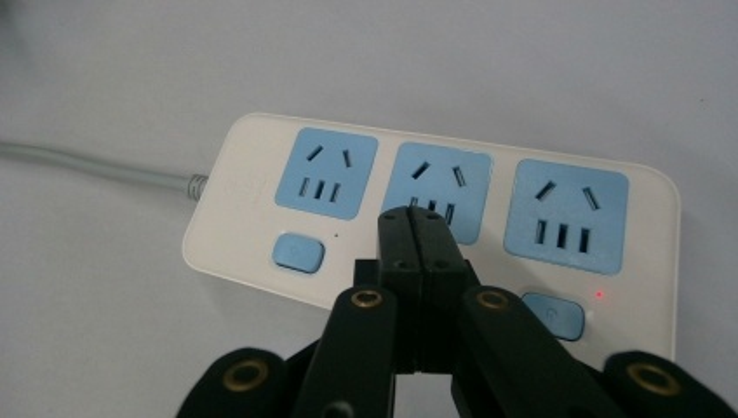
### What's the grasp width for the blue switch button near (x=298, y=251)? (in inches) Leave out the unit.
0.5

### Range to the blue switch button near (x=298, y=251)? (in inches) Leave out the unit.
5.3

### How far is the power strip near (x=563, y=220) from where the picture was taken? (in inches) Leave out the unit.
4.7

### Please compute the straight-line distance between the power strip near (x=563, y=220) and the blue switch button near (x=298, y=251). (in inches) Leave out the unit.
3.5

